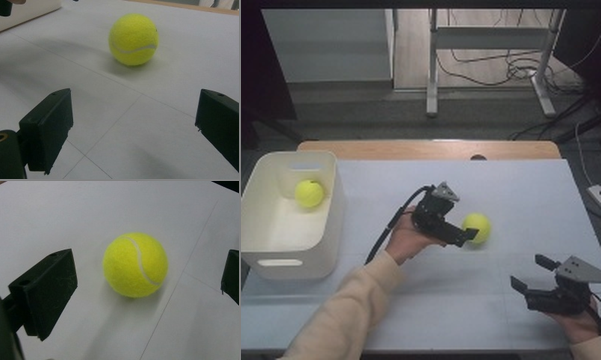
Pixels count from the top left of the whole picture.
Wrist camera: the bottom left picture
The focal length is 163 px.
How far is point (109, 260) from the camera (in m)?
0.147
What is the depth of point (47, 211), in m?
0.230
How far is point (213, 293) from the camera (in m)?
0.208
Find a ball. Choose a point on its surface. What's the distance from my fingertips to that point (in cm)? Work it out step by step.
Where the fingertips would meet: pixel (146, 263), depth ≈ 10.8 cm
Ball: pixel (136, 265), depth ≈ 13.9 cm
Forward = object depth - fingertip depth = 13.9 - 10.8 = 3.1 cm
Right of the fingertips ≈ -0.7 cm
Down from the fingertips ≈ 0.0 cm
Straight-line distance = √(forward² + right² + down²) = √(3.1² + (-0.7)² + 0.0²) = 3.2 cm
